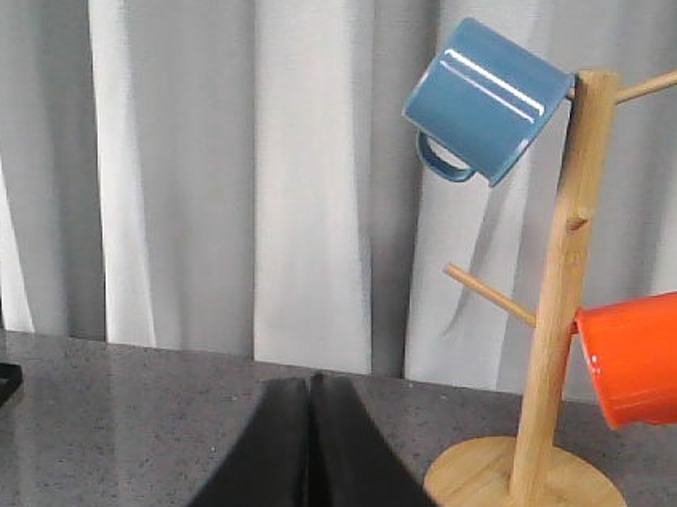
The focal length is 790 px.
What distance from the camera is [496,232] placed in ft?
1.986

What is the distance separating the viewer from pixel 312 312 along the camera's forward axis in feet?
2.194

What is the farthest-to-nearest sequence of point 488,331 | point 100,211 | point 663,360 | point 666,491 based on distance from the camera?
point 100,211
point 488,331
point 666,491
point 663,360

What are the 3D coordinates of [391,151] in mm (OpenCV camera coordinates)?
(42, -82, 629)

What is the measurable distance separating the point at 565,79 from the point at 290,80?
0.239 metres

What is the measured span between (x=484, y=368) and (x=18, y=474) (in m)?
0.366

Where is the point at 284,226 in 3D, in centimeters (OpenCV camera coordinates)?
(-4.5, -2.2, 64.6)

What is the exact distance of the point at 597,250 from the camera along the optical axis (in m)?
0.628

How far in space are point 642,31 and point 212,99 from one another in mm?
324

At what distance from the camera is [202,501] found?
0.263 ft

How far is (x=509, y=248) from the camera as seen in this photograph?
0.610m

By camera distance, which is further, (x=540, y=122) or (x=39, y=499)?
(x=39, y=499)

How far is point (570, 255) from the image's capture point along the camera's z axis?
0.450 metres

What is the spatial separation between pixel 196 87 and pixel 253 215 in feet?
0.386

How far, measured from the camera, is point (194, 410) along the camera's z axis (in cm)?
61.7

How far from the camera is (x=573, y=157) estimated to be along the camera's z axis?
0.427 m

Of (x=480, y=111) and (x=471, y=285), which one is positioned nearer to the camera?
(x=480, y=111)

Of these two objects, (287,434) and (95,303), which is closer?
(287,434)

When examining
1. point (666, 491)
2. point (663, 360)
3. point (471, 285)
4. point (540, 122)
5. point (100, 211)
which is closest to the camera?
point (540, 122)

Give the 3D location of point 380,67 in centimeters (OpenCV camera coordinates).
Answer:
(3.1, -14.0, 59.7)

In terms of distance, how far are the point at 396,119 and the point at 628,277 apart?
22.2 cm

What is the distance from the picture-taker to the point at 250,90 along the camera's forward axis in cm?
62.1

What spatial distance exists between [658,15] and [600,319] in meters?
0.235
